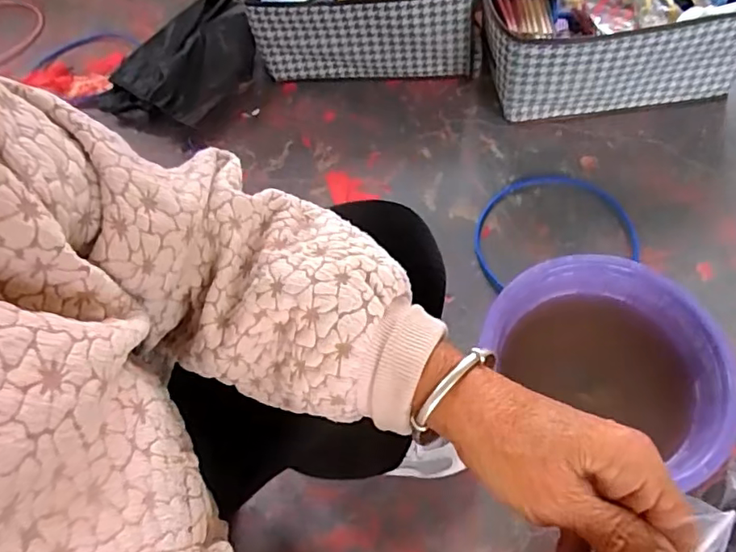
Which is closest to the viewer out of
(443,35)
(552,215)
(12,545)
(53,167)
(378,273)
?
(12,545)

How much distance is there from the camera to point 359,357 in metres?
0.267

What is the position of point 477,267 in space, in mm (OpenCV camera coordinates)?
(174, -15, 851)

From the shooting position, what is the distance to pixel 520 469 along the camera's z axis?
229 millimetres

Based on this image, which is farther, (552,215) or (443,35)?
(443,35)

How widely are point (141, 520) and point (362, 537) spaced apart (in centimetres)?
52.2

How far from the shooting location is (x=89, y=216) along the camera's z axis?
0.248 meters

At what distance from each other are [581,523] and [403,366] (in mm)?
99

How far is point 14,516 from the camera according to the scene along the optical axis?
0.560 feet

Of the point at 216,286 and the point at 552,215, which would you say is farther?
the point at 552,215

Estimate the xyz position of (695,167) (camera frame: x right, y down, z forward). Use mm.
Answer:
(576, -192, 921)

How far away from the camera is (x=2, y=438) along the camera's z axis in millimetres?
161

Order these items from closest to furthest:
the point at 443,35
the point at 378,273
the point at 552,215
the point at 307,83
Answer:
the point at 378,273
the point at 552,215
the point at 443,35
the point at 307,83

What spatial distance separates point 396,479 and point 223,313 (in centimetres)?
48.9

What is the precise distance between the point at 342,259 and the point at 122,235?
0.340 ft

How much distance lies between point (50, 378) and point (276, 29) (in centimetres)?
93.5

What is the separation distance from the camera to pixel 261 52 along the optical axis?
1034mm

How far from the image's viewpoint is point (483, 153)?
3.145 ft

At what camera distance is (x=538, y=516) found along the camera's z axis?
22.5 centimetres

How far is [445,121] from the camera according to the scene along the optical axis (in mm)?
987

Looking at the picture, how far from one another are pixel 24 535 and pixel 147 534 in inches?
2.07

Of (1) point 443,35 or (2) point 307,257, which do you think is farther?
(1) point 443,35

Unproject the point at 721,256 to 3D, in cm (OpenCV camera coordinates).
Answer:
(56.6, -3.3, 84.5)
